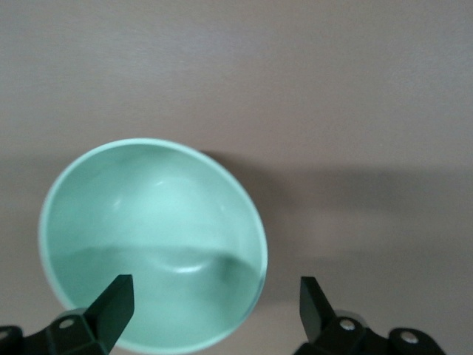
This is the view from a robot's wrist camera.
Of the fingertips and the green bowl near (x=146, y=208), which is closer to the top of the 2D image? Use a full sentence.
The green bowl near (x=146, y=208) is closer to the top edge than the fingertips.
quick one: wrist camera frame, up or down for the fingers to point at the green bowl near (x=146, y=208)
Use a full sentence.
For the jaws to point directly at the green bowl near (x=146, y=208), the camera frame direction is up.
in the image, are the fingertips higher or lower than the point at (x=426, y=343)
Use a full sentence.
The fingertips are higher in the image.
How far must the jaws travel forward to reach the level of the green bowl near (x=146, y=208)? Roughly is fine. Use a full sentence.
The approach depth from the fingertips to the green bowl near (x=146, y=208) is about 5cm.
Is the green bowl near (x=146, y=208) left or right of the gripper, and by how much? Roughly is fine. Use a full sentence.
The left/right gap between the gripper fingers and the green bowl near (x=146, y=208) measures 6cm to the left.
